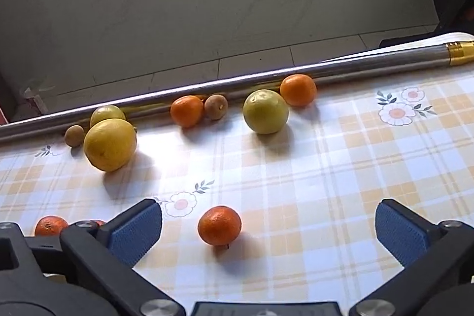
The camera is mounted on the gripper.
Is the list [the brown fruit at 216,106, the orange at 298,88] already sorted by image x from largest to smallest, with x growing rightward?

no

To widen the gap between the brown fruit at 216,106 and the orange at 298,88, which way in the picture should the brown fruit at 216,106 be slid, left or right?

left

